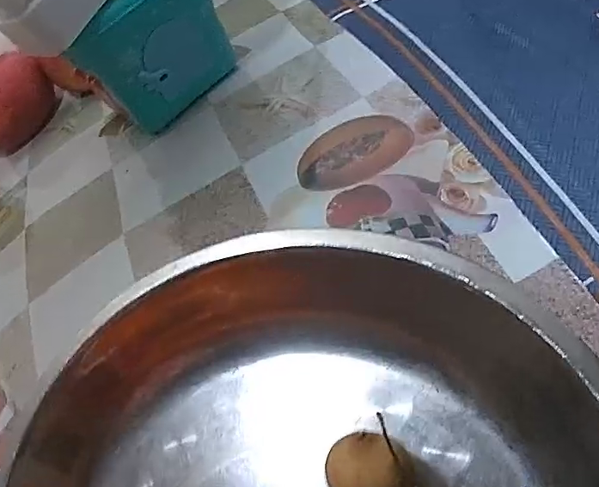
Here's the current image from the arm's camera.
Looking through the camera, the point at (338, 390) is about 17 centimeters away.
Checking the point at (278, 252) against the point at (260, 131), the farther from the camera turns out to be the point at (260, 131).
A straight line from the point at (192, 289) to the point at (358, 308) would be 6 centimeters long.
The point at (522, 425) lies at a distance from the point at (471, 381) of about 2 centimeters.
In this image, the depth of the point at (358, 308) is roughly 17 centimeters.
